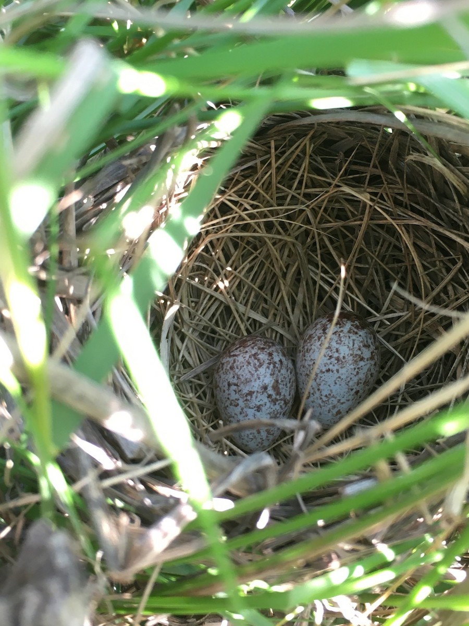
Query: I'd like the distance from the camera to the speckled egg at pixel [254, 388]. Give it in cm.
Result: Close to 12.7 centimeters.
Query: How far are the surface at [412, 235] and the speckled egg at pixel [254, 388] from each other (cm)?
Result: I get 3.7 centimeters.
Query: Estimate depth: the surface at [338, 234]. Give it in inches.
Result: Around 5.5 inches.
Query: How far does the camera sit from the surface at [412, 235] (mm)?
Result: It's 130 millimeters away.
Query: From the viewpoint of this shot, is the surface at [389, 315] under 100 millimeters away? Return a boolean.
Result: False
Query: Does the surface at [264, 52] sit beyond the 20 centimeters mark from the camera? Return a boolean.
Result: False
